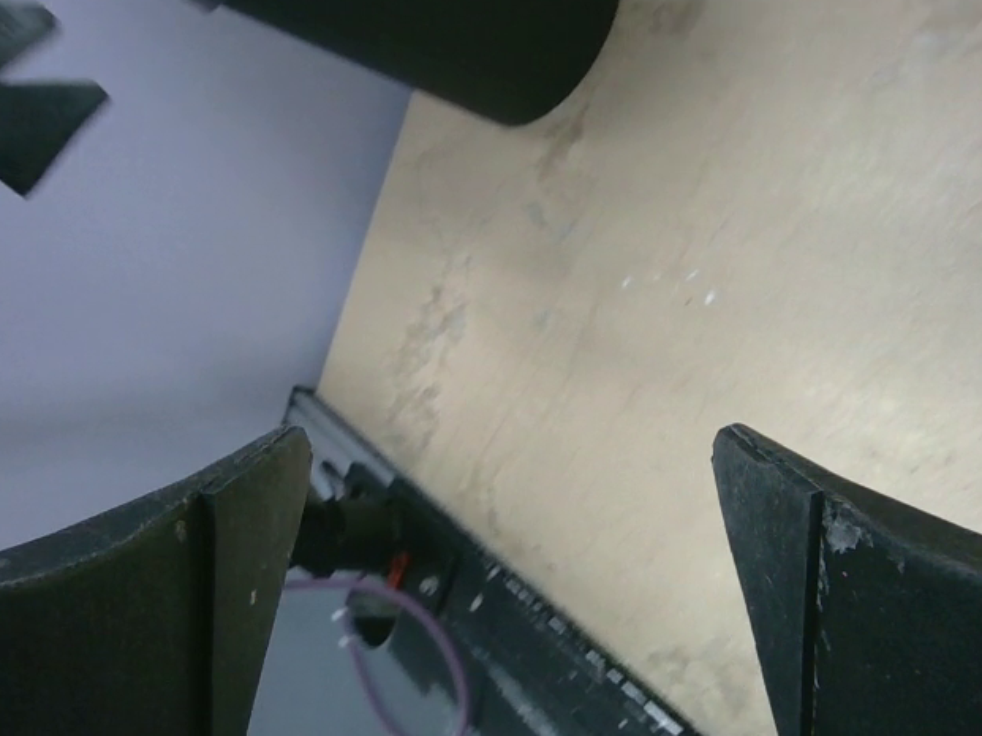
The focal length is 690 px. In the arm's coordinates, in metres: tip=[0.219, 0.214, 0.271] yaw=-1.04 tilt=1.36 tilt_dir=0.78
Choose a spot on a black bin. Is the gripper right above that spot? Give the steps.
Black bin: pixel (492, 40)
Spot straight below the gripper: (930, 527)
Offset right in the picture ≈ -0.190 m
Offset up in the picture ≈ 0.357 m
Picture right, in the arm's axes = (cos(yaw), sin(yaw)) = (cos(-1.04), sin(-1.04)) = (0.506, -0.862)
Picture up, in the arm's axes = (-sin(yaw), cos(yaw)) = (0.862, 0.506)
Move = offset right * picture right + offset up * picture up = -0.190 * (0.506, -0.862) + 0.357 * (0.862, 0.506) = (0.212, 0.344) m
New position = tip + move = (0.219, 0.214) + (0.212, 0.344) = (0.431, 0.558) m
Distance to move = sqrt(0.212^2 + 0.344^2) = 0.404 m
Lined up (within 0.02 m)? 0.404 >= 0.02, so no
